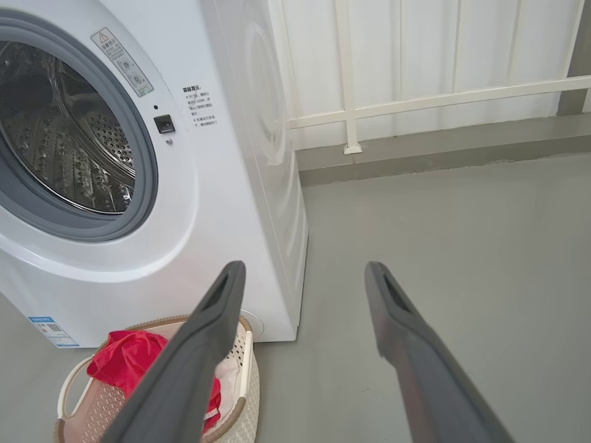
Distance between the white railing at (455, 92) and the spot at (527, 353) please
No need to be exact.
Around 45 inches, point to point.
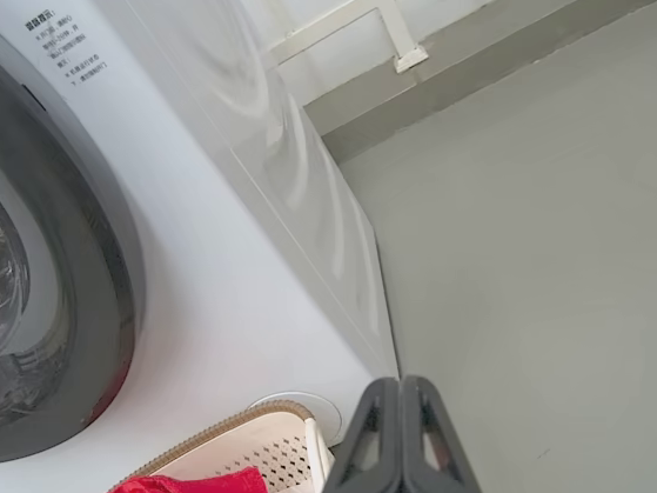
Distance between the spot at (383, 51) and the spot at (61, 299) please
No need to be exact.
Around 47 inches, point to point.
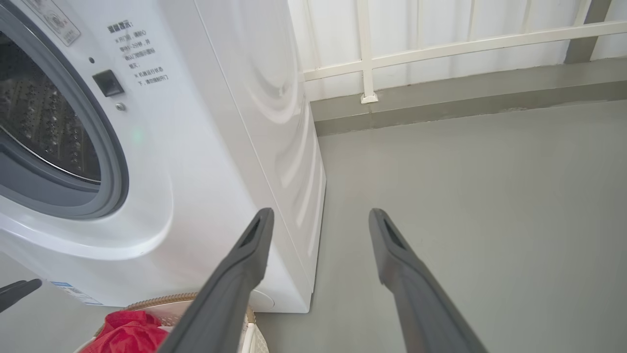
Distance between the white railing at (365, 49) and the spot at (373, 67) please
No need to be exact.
Around 3 inches, point to point.
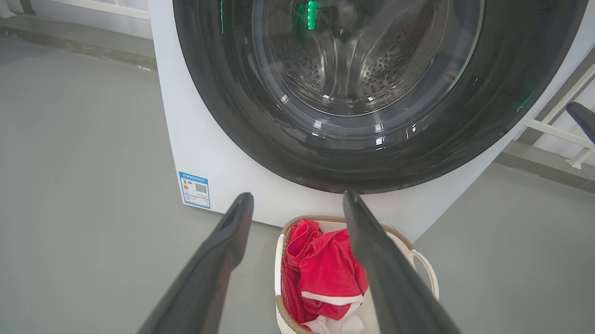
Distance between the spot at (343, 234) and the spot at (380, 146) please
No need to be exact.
Around 7 inches, point to point.
